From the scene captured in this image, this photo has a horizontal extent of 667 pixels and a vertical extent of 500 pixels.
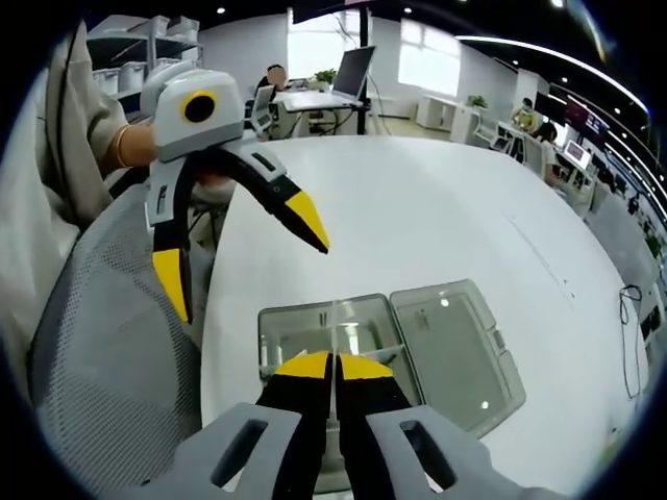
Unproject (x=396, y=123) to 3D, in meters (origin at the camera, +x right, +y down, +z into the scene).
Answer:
(1.265, -2.664, 3.780)

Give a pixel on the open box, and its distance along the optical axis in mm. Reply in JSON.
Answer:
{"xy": [276, 344], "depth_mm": 201}

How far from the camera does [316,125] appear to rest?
290.3 cm

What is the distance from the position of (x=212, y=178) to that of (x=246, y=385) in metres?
0.202

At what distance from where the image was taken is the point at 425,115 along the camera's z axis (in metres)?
3.562

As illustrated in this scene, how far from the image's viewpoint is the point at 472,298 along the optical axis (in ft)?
0.693

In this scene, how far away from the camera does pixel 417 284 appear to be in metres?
0.259

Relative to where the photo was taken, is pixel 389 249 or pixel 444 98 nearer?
pixel 389 249

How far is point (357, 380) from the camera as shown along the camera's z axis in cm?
7.7

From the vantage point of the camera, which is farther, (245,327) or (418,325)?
(245,327)

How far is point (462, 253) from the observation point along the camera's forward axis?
297mm

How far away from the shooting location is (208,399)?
6.19 inches

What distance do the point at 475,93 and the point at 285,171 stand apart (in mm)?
6156

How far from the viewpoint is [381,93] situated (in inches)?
143.92

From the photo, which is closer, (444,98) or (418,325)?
(418,325)

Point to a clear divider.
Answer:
(334, 322)

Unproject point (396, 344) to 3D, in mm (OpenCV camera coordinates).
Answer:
(55, 79, 178)

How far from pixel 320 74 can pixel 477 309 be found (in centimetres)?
336.7

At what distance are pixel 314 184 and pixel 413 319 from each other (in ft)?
1.066
